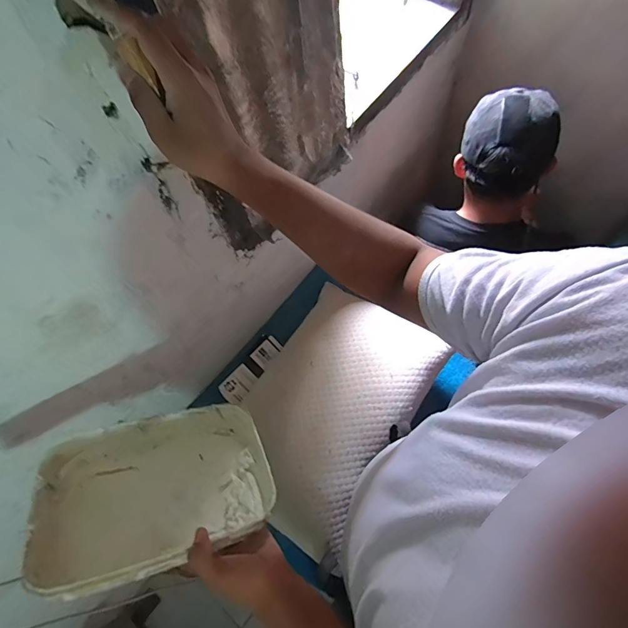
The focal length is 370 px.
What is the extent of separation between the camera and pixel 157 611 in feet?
4.561

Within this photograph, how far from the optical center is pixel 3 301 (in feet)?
1.372

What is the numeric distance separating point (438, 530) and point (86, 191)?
1.591ft

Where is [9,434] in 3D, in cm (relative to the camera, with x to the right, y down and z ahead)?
(-42.6, 16.8, 51.1)

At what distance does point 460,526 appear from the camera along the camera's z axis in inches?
9.04

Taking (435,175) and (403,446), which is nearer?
(403,446)

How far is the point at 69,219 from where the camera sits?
425 mm

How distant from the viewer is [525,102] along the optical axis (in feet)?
2.284

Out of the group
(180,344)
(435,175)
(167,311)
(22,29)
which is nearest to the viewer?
(22,29)

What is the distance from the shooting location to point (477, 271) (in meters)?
0.317

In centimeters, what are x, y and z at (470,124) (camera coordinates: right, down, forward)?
(32.5, -39.6, 76.1)

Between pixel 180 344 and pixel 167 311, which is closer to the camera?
pixel 167 311

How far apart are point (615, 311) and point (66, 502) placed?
0.569 metres

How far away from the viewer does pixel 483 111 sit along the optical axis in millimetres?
730

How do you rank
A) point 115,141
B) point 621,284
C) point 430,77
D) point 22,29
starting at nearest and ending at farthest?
1. point 621,284
2. point 22,29
3. point 115,141
4. point 430,77

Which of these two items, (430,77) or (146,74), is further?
(430,77)

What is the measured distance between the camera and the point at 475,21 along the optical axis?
47.76 inches

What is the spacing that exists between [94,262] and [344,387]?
480mm

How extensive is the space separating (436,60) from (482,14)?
0.364 metres

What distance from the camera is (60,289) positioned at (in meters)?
0.465

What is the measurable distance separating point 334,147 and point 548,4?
32.14 inches

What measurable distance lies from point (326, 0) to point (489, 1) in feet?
3.080

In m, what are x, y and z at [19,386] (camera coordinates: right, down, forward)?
(-0.396, 0.098, 0.492)
